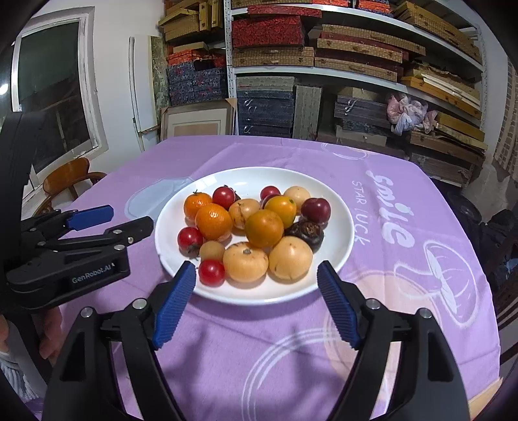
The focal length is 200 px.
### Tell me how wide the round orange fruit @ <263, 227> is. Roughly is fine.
4 cm

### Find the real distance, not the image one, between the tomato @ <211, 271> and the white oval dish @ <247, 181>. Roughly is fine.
20 cm

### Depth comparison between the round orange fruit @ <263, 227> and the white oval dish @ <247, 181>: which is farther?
The white oval dish

